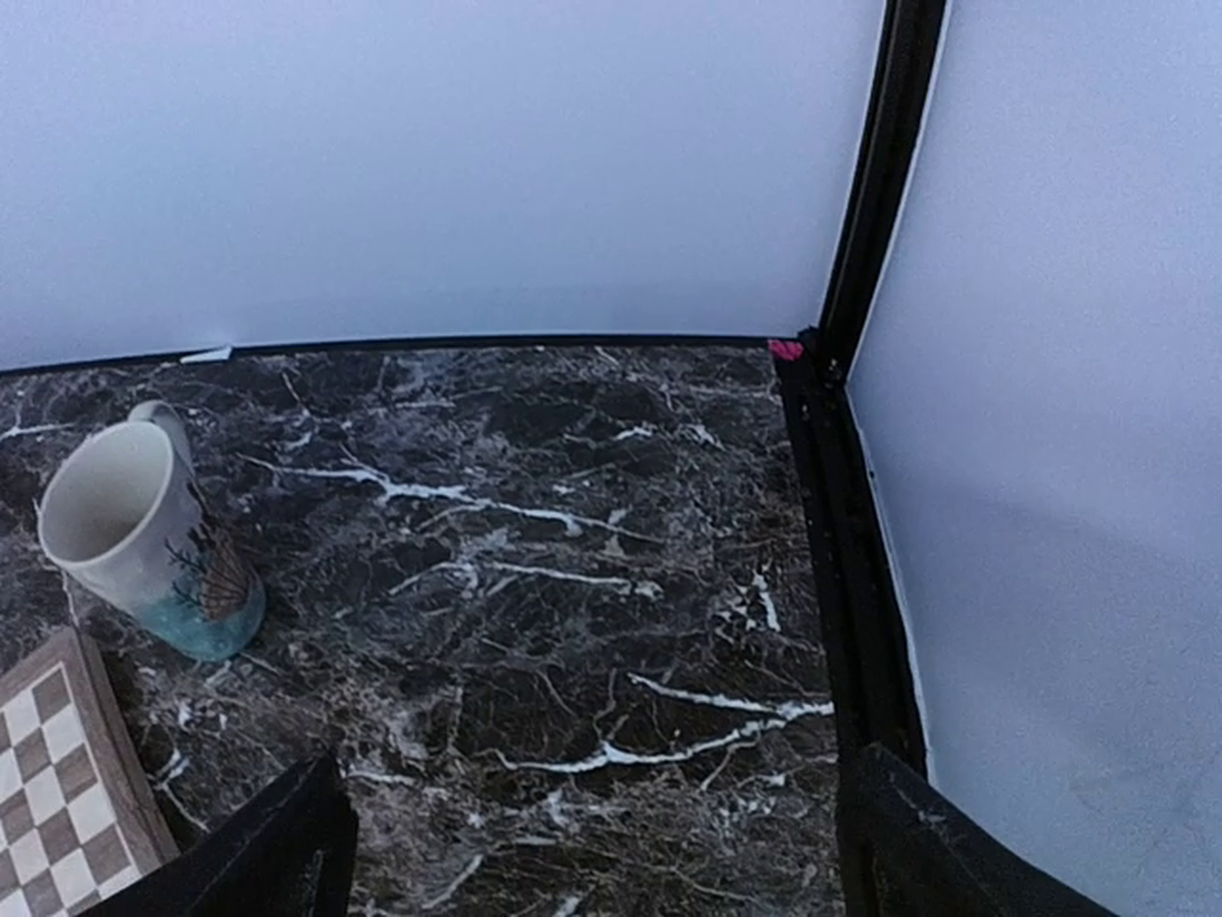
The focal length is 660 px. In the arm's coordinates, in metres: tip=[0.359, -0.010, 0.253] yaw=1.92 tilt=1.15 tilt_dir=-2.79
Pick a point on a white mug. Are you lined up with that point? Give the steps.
White mug: at (205, 583)
Where the gripper would land if lowered straight down: (607, 883)
Offset right in the image ≈ -0.215 m
Offset up in the image ≈ 0.128 m
Image right, in the arm's axes = (cos(yaw), sin(yaw)) = (cos(1.92), sin(1.92)) = (-0.342, 0.940)
Image up, in the arm's axes = (-sin(yaw), cos(yaw)) = (-0.940, -0.342)
Move = offset right · image right + offset up · image up = -0.215 · (-0.342, 0.940) + 0.128 · (-0.940, -0.342) = (-0.047, -0.246) m
New position = tip + move = (0.359, -0.010) + (-0.047, -0.246) = (0.312, -0.256) m
Distance to move = √((-0.047)² + (-0.246)²) = 0.250 m
Lined up (within 0.02 m)? 0.250 ≥ 0.02, so no
